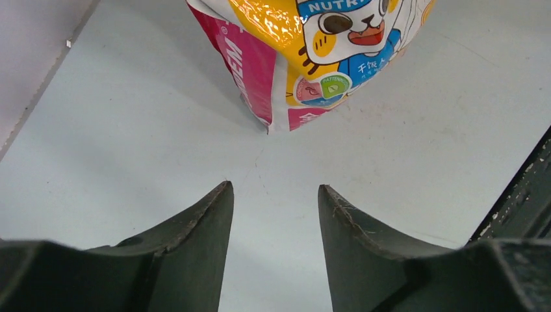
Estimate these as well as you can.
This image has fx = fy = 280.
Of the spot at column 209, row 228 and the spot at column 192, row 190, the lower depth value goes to the spot at column 209, row 228.
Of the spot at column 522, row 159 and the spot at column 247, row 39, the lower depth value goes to the spot at column 247, row 39.
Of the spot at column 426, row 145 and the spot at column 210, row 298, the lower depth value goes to the spot at column 210, row 298.
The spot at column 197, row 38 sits 0.46 metres from the camera.
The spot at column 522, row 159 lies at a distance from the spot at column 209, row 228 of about 0.45 metres.
